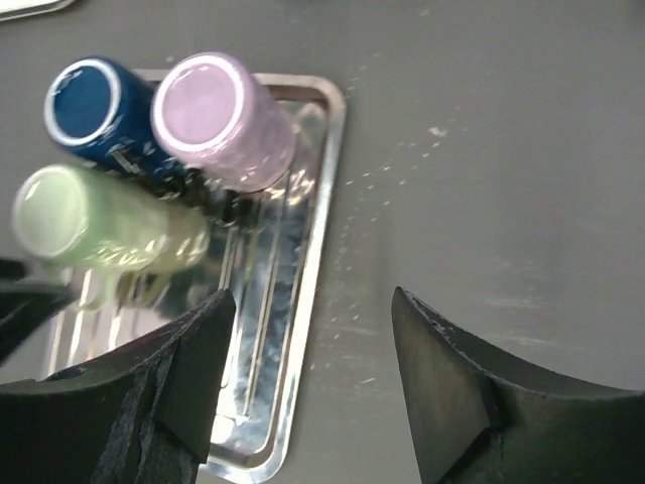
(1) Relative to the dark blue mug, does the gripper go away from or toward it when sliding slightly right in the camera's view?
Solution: Away from
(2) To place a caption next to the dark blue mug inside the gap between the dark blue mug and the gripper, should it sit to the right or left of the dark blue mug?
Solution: Right
